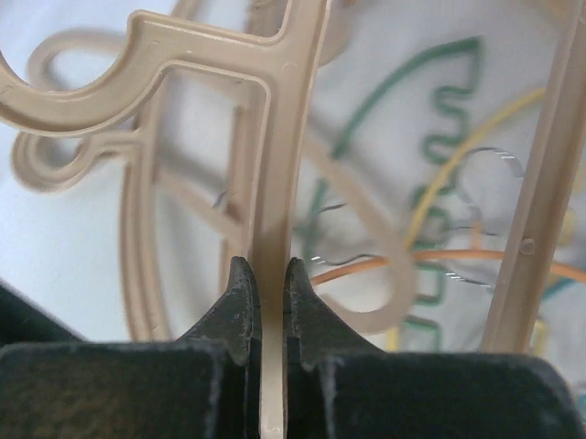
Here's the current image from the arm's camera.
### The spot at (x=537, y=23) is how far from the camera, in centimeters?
37.1 cm

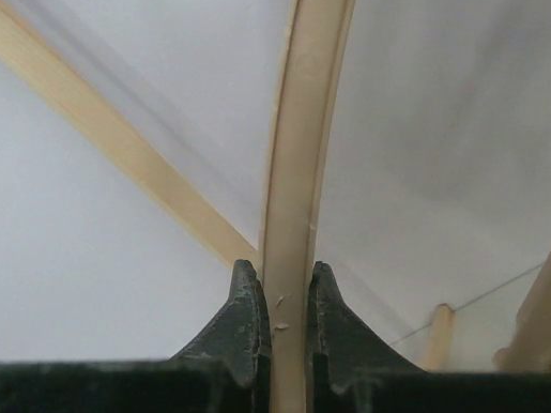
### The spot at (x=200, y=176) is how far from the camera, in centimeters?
40.4 cm

